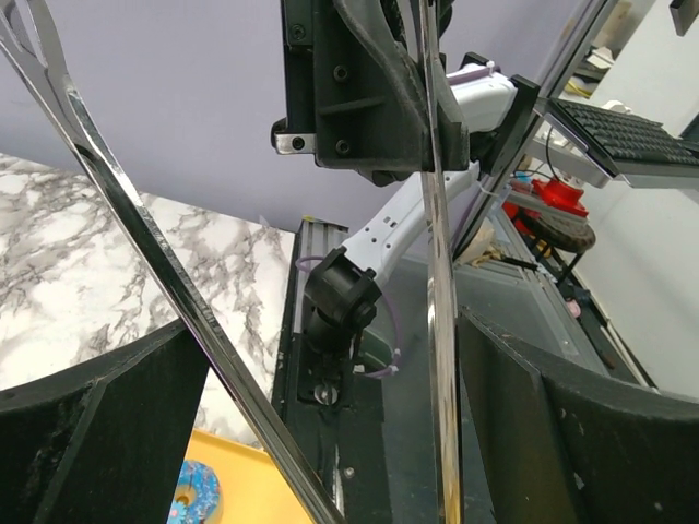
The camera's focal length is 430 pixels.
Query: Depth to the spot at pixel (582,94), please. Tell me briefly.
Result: The spot at pixel (582,94) has a depth from the camera of 310.1 centimetres.
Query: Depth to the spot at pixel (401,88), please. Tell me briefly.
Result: The spot at pixel (401,88) has a depth from the camera of 13.3 centimetres.
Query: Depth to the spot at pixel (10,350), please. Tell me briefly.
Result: The spot at pixel (10,350) has a depth from the camera of 44.5 centimetres.
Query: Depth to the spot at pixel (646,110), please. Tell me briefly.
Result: The spot at pixel (646,110) has a depth from the camera of 242.3 centimetres.
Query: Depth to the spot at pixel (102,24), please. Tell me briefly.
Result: The spot at pixel (102,24) has a depth from the camera of 60.6 centimetres.
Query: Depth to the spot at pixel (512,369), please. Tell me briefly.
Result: The spot at pixel (512,369) has a depth from the camera of 9.9 centimetres.
